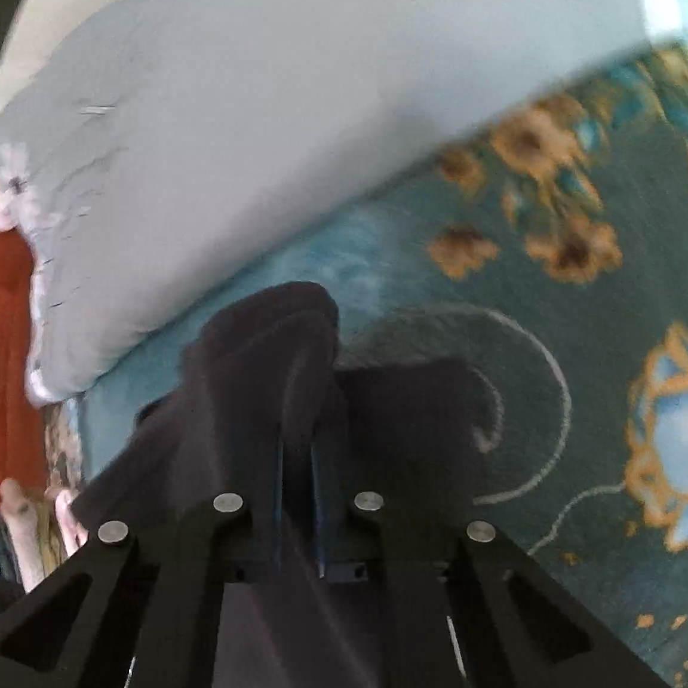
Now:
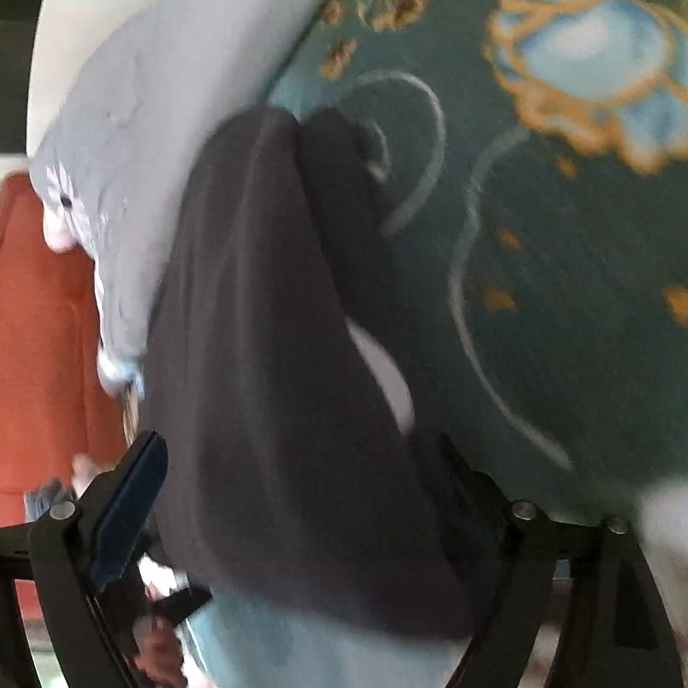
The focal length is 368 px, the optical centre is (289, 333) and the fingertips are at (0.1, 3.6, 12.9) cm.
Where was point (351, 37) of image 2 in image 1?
[488, 235]
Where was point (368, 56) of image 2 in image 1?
[509, 285]
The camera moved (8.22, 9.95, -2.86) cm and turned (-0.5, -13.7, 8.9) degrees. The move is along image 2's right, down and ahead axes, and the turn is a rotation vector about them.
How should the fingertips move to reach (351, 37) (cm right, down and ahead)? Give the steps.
Same point in image 1: (488, 235)
Lens distortion: noticeable, but triangulation still works here
Without the rotation = (488, 235) rotated by (0.5, 13.7, -8.9) degrees = (599, 171)
Parallax in x = 599 - 351 = 248 px
Pixels from centre = 599 - 289 = 310 px
Depth = (focal length * move right - pixels from centre * move ahead) / parallax = (368 * 8.22 - 310 * (-2.86)) / 248 = (3024.96 - (-886.6)) / 248 = 3911.56 / 248 = 15.8 cm
Right of the camera: about 3.6 cm
Down from the camera: about -17.0 cm
From the fingertips = (right, down, depth) - fingertips = (3.6, -17.0, 15.8) - (0.1, 3.6, 12.9) = (3.5, -20.6, 2.9) cm
Between the fingers? no
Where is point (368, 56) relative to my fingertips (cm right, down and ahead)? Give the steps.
Same point in image 1: (509, 285)
Lens distortion: noticeable, but triangulation still works here
Without the rotation = (509, 285) rotated by (0.5, 13.7, -8.9) degrees = (638, 224)
Parallax in x = 638 - 368 = 270 px
Pixels from centre = 638 - 289 = 349 px
Depth = (focal length * move right - pixels from centre * move ahead) / parallax = (368 * 8.22 - 349 * (-2.86)) / 270 = (3024.96 - (-998.14)) / 270 = 4023.1 / 270 = 14.9 cm
Right of the camera: about 4.2 cm
Down from the camera: about -14.6 cm
From the fingertips = (right, down, depth) - fingertips = (4.2, -14.6, 14.9) - (0.1, 3.6, 12.9) = (4.1, -18.2, 2.0) cm
Between the fingers? no
